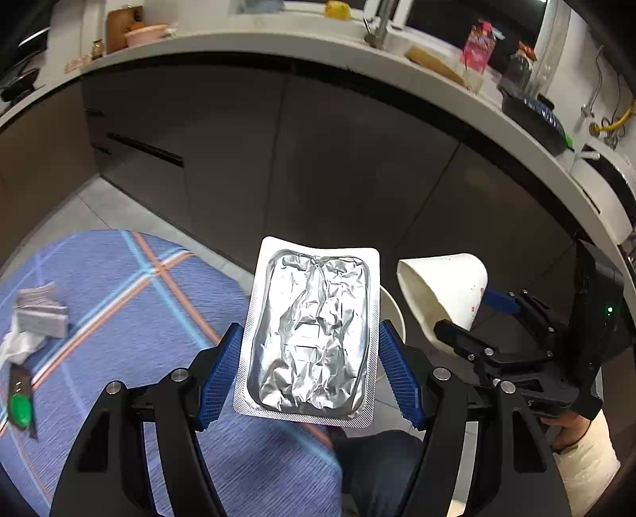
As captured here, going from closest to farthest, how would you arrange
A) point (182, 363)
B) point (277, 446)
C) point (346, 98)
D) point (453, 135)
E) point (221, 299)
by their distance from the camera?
point (277, 446) → point (182, 363) → point (221, 299) → point (453, 135) → point (346, 98)

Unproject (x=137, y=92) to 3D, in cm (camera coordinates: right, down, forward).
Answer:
(-59.0, -58.4, 50.1)

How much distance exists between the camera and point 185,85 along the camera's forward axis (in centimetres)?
44.0

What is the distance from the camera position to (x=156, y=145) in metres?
0.645

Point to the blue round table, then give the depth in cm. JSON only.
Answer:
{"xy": [119, 298], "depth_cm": 20.0}

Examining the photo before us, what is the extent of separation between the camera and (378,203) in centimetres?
47.4

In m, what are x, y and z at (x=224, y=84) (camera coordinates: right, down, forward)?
(-0.199, -0.409, 0.411)

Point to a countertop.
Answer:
(357, 52)

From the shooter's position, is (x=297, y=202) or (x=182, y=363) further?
(x=297, y=202)

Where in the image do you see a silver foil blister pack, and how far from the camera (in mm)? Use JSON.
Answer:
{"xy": [310, 334], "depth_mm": 115}

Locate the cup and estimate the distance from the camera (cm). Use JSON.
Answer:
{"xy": [441, 290], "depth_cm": 16.9}

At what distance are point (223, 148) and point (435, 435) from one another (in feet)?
2.176

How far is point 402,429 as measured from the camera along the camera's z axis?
27.62 inches

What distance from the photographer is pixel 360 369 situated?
0.355 feet

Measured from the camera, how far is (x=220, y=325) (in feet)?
0.703

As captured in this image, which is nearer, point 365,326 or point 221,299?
point 365,326

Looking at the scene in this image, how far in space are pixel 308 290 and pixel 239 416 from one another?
13.3 centimetres

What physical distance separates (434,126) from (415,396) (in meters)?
0.406

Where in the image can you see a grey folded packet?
(42, 314)

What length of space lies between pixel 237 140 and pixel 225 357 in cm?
56.2

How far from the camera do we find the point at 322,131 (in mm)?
418

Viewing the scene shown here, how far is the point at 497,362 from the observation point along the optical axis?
0.118 metres
